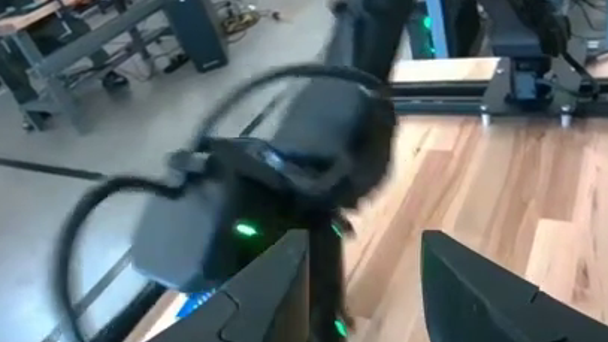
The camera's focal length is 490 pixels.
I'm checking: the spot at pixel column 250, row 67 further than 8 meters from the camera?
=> no
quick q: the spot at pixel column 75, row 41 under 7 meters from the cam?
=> yes
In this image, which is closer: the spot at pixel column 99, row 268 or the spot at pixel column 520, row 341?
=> the spot at pixel column 520, row 341
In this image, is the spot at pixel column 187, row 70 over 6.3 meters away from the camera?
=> no
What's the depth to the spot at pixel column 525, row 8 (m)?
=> 0.55 meters
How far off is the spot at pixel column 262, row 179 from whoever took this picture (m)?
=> 0.25 meters
